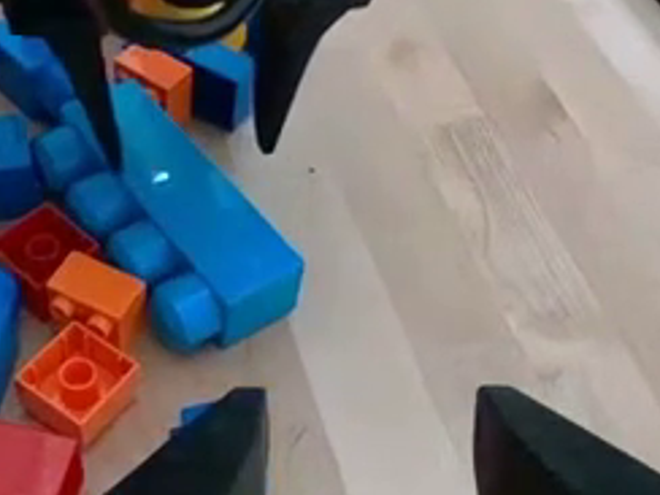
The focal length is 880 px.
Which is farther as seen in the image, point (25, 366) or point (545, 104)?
point (545, 104)

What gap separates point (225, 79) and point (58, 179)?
9.6cm

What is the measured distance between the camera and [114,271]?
12.95 inches

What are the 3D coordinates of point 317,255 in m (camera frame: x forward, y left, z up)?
(0.389, 0.006, -0.004)

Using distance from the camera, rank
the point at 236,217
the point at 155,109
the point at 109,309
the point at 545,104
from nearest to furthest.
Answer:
the point at 109,309 → the point at 236,217 → the point at 155,109 → the point at 545,104

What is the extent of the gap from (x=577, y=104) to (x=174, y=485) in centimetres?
44.7

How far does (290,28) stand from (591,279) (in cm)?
18.0

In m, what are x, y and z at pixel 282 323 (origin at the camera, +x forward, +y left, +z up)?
(0.362, 0.020, -0.031)

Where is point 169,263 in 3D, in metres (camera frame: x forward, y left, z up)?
(0.342, 0.064, -0.006)

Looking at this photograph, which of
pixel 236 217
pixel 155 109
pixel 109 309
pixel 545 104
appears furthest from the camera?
pixel 545 104

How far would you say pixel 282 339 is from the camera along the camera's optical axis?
357 millimetres

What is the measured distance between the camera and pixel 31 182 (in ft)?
1.181

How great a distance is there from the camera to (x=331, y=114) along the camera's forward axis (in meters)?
0.449

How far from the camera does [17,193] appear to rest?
1.181ft

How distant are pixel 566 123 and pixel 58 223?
10.71 inches

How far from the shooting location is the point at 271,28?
13.41 inches

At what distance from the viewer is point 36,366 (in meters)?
0.306

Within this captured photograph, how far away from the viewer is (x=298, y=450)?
0.327 meters

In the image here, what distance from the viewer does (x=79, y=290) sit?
32.0 cm

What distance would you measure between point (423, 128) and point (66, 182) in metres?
0.186

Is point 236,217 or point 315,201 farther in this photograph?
point 315,201

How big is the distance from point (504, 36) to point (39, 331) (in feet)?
1.042

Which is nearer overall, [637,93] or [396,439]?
[396,439]
